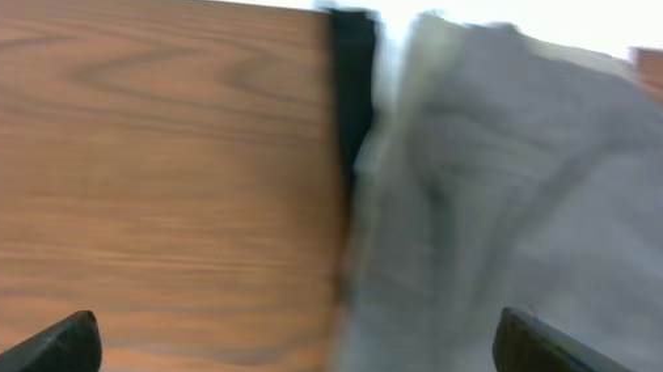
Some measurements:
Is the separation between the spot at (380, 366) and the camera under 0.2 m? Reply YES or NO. NO.
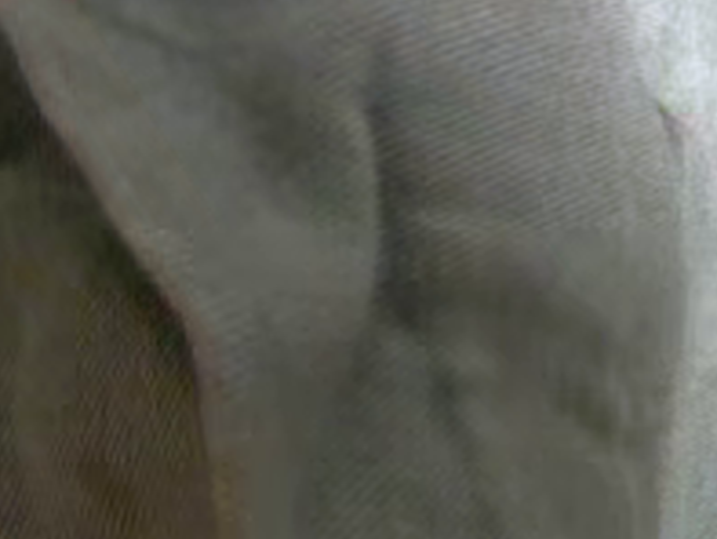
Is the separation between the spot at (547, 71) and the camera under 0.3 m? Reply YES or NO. YES.
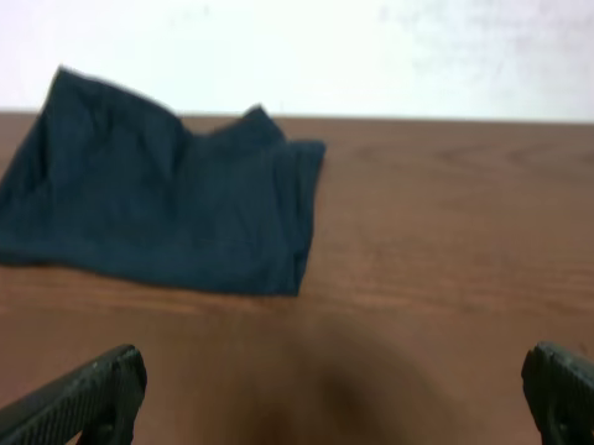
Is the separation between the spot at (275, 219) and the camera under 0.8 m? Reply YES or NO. YES.
